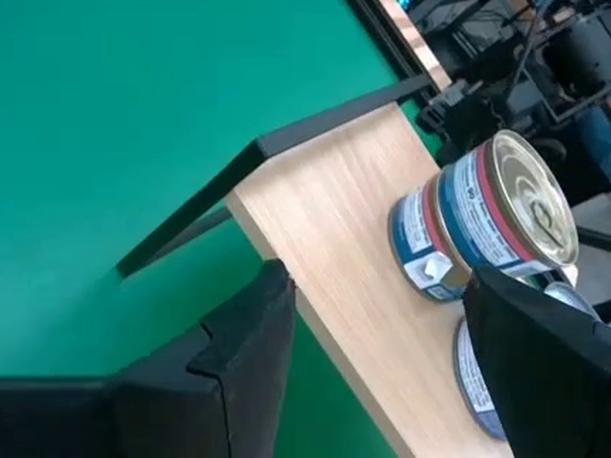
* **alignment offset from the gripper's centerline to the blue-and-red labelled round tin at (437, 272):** right 2.0 inches, down 3.0 inches
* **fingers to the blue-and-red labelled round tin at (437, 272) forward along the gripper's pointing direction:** 5.9 inches
